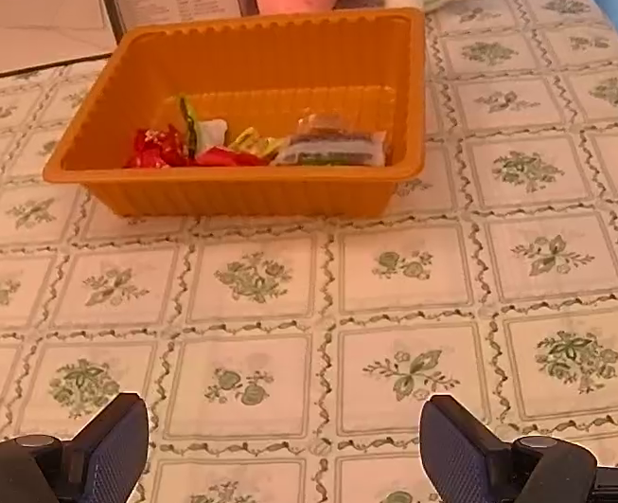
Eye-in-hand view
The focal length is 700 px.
estimated depth of point <378, 35> (meters): 0.59
spatial distance point <326, 5> to point <378, 35> (meters): 0.14
measured distance point <86, 260> to point <356, 377> (meters): 0.23
point <341, 39> → point <360, 301> length (meters): 0.26
point <360, 301> range from camera (meters): 0.45
farther target (point <58, 46>, point <356, 377>): point <58, 46>
viewer distance to point <326, 5> (meters): 0.71
